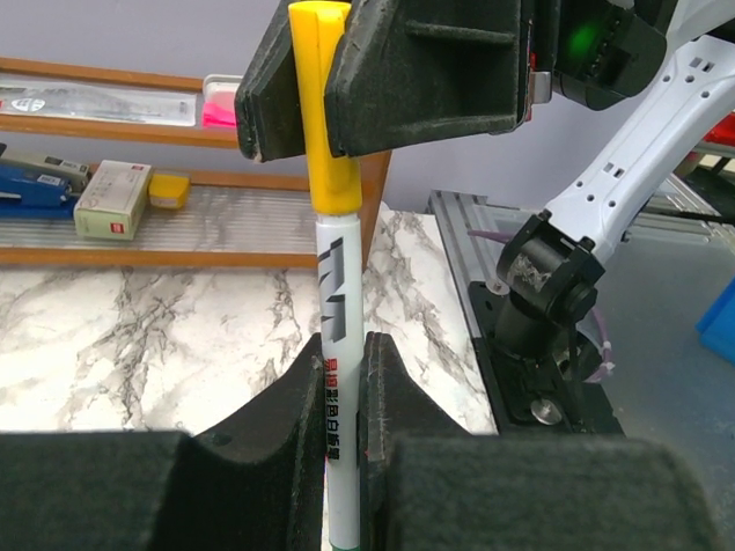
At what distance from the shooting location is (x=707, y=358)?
0.581 metres

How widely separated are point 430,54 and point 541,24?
0.053m

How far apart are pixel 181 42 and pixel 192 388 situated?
16.70 inches

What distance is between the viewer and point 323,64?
95mm

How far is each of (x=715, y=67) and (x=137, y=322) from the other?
0.542 metres

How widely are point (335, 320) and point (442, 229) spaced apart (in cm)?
59.6

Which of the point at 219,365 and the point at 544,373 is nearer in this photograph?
the point at 219,365

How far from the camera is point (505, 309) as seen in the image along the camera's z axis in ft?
1.660

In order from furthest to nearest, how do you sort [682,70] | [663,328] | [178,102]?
[663,328], [178,102], [682,70]

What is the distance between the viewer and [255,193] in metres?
0.666

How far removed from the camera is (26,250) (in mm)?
488

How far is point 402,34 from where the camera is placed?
107mm

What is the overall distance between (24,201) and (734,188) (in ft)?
6.149

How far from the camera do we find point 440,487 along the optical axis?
0.102 feet

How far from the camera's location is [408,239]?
66.7cm

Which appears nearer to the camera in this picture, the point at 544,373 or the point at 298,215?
the point at 544,373

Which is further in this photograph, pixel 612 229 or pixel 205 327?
pixel 205 327

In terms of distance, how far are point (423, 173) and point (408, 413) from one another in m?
0.690

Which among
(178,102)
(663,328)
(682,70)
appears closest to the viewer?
(682,70)

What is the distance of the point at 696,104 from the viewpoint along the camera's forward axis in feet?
1.303

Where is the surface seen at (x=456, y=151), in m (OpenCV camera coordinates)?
(0.130, -0.181, 0.730)

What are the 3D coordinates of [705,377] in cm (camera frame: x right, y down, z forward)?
(38.1, 11.6, 55.4)

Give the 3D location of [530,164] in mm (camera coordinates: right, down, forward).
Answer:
(247, -167, 756)
